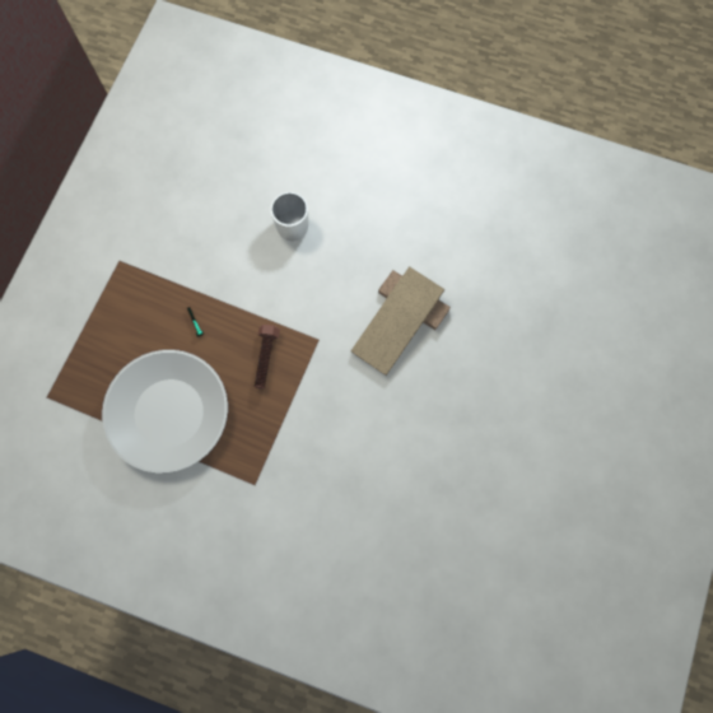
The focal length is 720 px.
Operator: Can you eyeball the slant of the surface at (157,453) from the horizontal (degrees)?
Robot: ~30°
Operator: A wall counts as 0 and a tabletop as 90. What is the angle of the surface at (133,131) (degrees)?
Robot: ~90°
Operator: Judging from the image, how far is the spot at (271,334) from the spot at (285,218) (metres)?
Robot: ~0.18 meters
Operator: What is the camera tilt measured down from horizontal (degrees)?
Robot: ~75°
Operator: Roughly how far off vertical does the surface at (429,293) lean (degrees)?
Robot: ~81°
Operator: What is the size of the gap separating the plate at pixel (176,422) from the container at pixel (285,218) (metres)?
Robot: ~0.21 meters
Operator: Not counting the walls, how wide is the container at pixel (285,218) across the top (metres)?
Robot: ~0.05 meters
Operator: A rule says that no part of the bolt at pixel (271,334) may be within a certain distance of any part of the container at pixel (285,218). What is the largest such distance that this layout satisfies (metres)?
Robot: ~0.13 meters
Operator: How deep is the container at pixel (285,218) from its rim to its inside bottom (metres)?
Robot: ~0.05 meters
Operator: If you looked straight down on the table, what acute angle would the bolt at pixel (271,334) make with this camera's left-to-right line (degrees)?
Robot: ~82°
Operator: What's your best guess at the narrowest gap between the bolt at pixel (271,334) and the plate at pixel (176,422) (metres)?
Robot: ~0.04 meters
